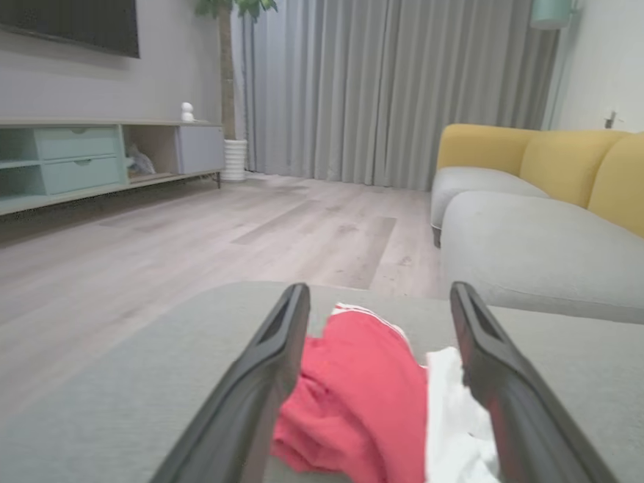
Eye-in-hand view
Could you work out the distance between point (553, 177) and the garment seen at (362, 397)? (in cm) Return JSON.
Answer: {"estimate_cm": 205.9}
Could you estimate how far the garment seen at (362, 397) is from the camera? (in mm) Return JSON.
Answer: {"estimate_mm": 204}
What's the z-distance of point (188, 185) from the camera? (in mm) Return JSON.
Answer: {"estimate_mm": 3147}
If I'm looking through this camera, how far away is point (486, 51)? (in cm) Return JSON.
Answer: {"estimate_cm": 313.5}
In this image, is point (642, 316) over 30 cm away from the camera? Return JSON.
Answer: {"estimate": true}
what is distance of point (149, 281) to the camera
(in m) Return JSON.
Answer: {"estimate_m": 1.352}
